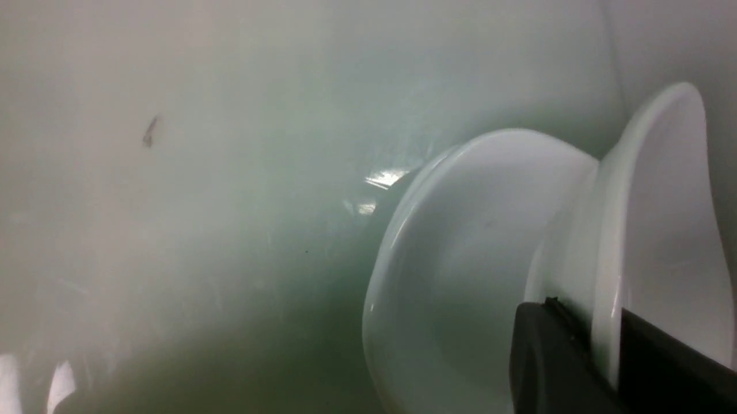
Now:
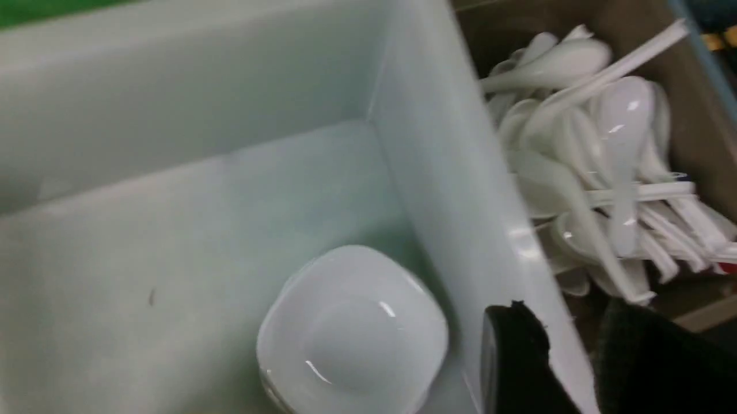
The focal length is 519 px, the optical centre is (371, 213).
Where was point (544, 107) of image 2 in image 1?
out of view
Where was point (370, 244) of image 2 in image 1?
[570, 126]
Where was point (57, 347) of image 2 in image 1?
out of view
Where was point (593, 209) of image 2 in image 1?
out of view
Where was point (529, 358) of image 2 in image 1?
on the gripper
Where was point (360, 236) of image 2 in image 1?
[555, 108]
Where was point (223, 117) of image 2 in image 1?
out of view
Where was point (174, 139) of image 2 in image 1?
out of view
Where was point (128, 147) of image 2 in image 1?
out of view
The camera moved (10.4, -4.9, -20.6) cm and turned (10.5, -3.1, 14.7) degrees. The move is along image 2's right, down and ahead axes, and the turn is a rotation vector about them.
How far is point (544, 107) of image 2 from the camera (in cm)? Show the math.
Same point in image 1: out of view, so can't triangulate
Depth ≈ 44.5 cm
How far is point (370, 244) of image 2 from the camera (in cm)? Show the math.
Same point in image 1: (570, 126)
Lens distortion: small
Corrected for the turn = (570, 126) rotated by (-10.5, 3.1, -14.7) degrees = (581, 169)
Shift in x = 581 - 370 = 211 px
Pixels from centre = 581 - 371 = 210 px
Depth = (focal length × move right - pixels from centre × move ahead) / shift = (519 × 10.4 - 210 × (-20.6)) / 211 = (5397.6 - (-4326)) / 211 = 9723.6 / 211 = 46.1 cm
